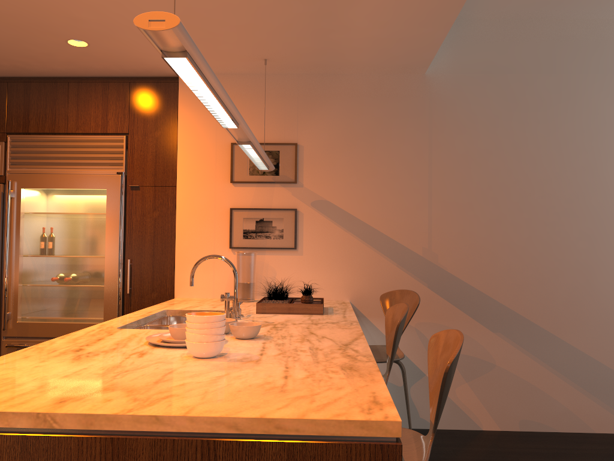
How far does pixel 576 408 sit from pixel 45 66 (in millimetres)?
4553

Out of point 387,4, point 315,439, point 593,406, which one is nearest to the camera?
point 315,439

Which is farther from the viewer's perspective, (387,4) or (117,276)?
(117,276)

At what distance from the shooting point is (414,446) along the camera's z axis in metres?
1.67

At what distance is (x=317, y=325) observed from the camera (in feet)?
8.60

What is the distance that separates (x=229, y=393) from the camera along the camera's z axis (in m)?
1.39

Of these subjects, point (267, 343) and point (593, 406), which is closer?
point (267, 343)

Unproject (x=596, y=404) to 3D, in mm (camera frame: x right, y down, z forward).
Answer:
(2070, 1247, 3805)

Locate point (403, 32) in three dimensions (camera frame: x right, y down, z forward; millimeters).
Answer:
(575, -1184, 3177)

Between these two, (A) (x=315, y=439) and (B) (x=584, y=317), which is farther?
(B) (x=584, y=317)

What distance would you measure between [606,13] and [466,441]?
317cm

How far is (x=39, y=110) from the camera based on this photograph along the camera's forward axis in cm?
406

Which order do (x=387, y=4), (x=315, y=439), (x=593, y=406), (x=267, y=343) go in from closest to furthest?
(x=315, y=439), (x=267, y=343), (x=387, y=4), (x=593, y=406)

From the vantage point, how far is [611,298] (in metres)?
3.83

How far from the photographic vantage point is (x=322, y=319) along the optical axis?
2.87 m

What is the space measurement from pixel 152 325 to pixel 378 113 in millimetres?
2211

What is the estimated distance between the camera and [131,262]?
13.1ft

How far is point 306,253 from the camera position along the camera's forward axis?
392 centimetres

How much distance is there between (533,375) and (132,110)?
3551 mm

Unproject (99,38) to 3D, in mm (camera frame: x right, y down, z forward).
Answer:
(-1303, -1202, 3335)

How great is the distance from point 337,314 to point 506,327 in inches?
58.8

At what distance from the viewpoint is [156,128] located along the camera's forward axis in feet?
13.2

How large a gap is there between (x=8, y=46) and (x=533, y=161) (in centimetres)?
370
